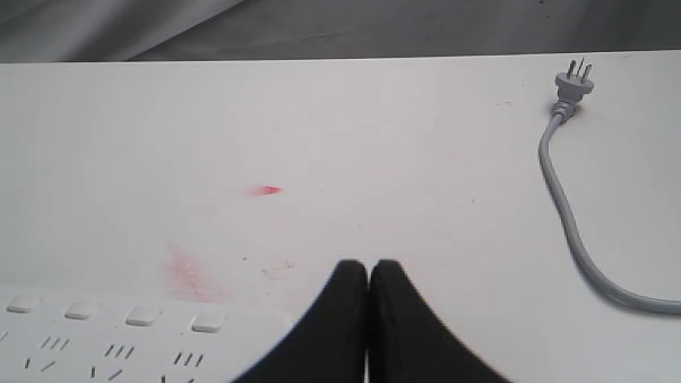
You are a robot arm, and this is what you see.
Would it be incorrect to say the plug sits farther from the lens than the power strip?
A. yes B. no
Answer: B.
Suppose the plug stays put and the power strip gets nudged toward it. Seen from the camera, does the power strip slide right or left?
A. left B. right
Answer: B.
To put the power strip dead centre, is aiming the camera a bit more to the left the correct fix?
A. yes B. no
Answer: A.
Would nudging the camera leftward bring the plug closer to the middle of the view?
A. yes B. no
Answer: B.
